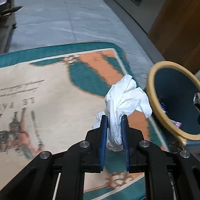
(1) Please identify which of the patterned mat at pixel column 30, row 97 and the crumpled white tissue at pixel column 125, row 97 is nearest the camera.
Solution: the crumpled white tissue
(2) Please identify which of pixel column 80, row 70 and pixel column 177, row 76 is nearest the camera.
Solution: pixel column 80, row 70
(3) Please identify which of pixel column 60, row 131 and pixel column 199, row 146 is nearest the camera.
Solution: pixel column 60, row 131
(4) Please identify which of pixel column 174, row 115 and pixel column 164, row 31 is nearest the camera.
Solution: pixel column 174, row 115
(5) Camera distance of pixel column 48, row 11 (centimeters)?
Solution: 80.7 centimetres
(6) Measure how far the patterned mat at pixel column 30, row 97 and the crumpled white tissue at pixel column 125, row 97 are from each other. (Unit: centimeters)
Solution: 20.5 centimetres
